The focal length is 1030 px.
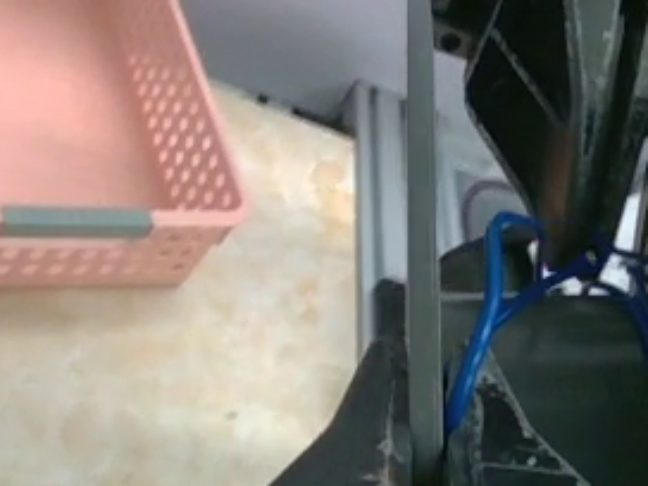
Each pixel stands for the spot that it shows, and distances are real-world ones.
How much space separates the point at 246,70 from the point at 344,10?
4.02 inches

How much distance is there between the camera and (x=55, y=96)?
0.712 m

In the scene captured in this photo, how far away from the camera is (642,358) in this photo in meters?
0.169

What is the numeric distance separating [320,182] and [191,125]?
150 mm

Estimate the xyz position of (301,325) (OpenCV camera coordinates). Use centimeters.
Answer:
(-1.3, 5.4, 69.1)

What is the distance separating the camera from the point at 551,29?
27.2 centimetres

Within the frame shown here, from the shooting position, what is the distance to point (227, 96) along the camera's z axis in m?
0.806

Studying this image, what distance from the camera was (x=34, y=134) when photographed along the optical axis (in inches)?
26.91

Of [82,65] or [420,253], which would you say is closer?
[420,253]

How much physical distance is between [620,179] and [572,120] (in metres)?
0.019

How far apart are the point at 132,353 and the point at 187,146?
139mm

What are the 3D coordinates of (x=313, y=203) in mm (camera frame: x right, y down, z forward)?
(-6, -29, 771)

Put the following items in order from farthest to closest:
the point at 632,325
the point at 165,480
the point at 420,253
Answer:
the point at 165,480 → the point at 632,325 → the point at 420,253

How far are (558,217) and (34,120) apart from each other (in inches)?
20.28

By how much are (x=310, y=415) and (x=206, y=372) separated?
2.79 inches

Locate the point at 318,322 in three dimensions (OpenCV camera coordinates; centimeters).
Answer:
(-0.2, 5.3, 69.9)

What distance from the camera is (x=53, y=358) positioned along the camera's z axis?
0.593 m

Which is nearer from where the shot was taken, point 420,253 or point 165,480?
point 420,253

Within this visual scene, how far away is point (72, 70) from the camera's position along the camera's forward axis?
736mm

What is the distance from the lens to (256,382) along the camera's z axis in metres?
0.646

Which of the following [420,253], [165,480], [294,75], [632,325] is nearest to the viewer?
[420,253]

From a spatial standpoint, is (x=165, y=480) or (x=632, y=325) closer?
(x=632, y=325)

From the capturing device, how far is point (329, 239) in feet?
2.477
